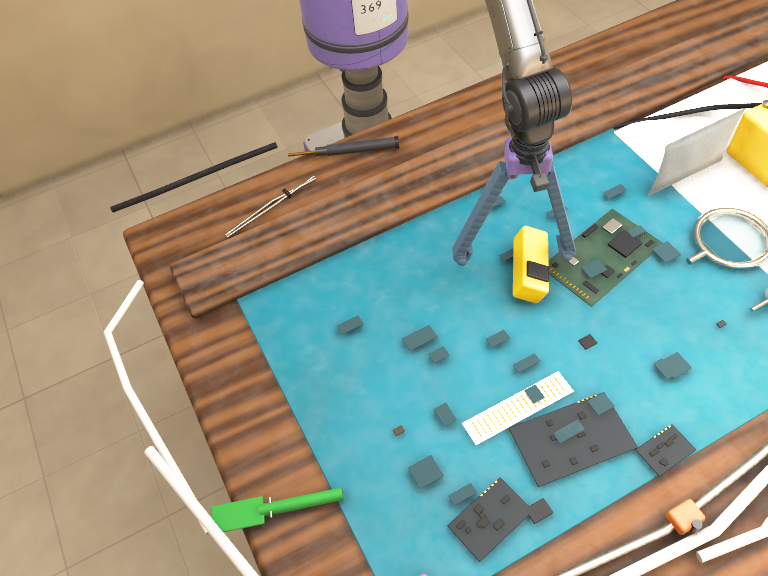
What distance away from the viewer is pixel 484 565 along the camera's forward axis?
1169mm

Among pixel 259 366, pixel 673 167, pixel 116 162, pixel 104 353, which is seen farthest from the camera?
pixel 116 162

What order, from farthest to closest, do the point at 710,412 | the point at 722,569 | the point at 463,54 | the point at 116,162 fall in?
the point at 463,54
the point at 116,162
the point at 710,412
the point at 722,569

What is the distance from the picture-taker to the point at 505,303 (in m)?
1.461

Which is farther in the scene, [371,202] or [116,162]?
[116,162]

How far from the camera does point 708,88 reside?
5.875 ft

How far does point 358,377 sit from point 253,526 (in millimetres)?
338

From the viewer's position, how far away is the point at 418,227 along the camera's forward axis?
5.225 ft

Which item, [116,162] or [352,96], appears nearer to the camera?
[352,96]

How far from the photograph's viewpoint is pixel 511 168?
1210mm

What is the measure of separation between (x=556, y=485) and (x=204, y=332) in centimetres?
76.9

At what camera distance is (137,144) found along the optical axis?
2919mm

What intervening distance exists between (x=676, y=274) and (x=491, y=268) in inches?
15.24

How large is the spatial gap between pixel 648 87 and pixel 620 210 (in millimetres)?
418

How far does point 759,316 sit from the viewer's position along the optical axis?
140.5 cm

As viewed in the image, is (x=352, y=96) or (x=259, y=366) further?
(x=352, y=96)

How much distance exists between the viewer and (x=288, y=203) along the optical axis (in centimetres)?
166.8

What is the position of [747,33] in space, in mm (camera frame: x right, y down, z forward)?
(980, -686, 1882)

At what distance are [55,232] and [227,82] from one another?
36.05 inches

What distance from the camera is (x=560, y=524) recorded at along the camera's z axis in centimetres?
119.9

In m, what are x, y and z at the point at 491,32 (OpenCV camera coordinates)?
(0.492, -1.169, 3.194)

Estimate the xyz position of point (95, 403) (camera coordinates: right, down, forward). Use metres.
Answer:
(-0.926, 0.371, 2.240)

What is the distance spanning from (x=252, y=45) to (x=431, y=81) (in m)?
0.770
